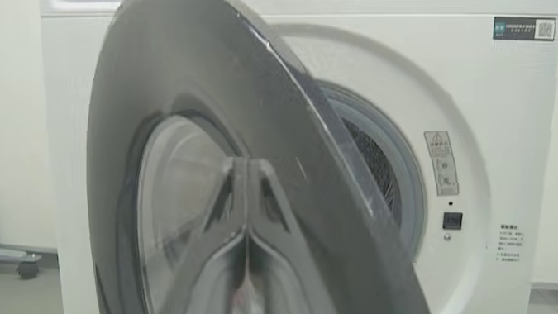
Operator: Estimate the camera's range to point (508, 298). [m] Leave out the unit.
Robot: 0.514
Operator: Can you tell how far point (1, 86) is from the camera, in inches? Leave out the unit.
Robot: 43.9
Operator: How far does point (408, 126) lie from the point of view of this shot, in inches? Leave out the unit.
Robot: 19.3
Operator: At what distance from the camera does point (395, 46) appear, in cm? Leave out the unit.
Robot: 45.1
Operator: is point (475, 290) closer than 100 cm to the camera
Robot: Yes.
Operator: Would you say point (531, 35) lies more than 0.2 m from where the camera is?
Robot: Yes.
